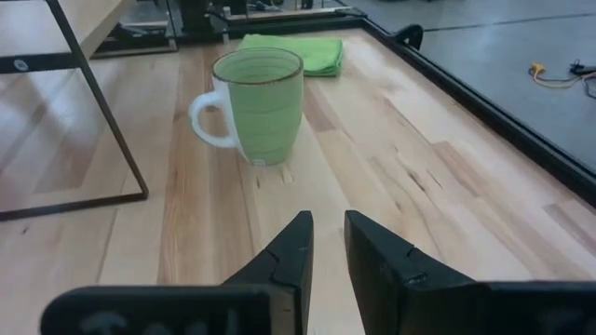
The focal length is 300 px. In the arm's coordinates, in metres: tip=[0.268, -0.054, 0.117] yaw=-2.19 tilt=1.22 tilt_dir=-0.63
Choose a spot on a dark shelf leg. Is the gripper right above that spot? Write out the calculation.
Dark shelf leg: at (109, 116)
Going straight down, the gripper lands: below the image
Gap right in the image ≈ -0.161 m
Gap up in the image ≈ 0.137 m
Image right, in the arm's axes = (cos(yaw), sin(yaw)) = (cos(-2.19), sin(-2.19)) = (-0.580, -0.814)
Image up, in the arm's axes = (-sin(yaw), cos(yaw)) = (0.814, -0.580)
Move = gap right × image right + gap up × image up = -0.161 × (-0.580, -0.814) + 0.137 × (0.814, -0.580) = (0.205, 0.052) m
New position = tip + move = (0.268, -0.054) + (0.205, 0.052) = (0.473, -0.002) m
Length of the move = √(0.205² + 0.052²) = 0.211 m
Lined up (within 0.02 m)? 0.211 ≥ 0.02, so no
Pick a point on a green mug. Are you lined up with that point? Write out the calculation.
Green mug: at (258, 104)
Going straight down, the gripper lands: below the image
Gap right in the image ≈ -0.046 m
Gap up in the image ≈ 0.173 m
Image right, in the arm's axes = (cos(yaw), sin(yaw)) = (cos(-2.19), sin(-2.19)) = (-0.580, -0.814)
Image up, in the arm's axes = (-sin(yaw), cos(yaw)) = (0.814, -0.580)
Move = gap right × image right + gap up × image up = -0.046 × (-0.580, -0.814) + 0.173 × (0.814, -0.580) = (0.168, -0.063) m
New position = tip + move = (0.268, -0.054) + (0.168, -0.063) = (0.436, -0.117) m
Length of the move = √(0.168² + (-0.063)²) = 0.179 m
Lined up (within 0.02 m)? 0.179 ≥ 0.02, so no
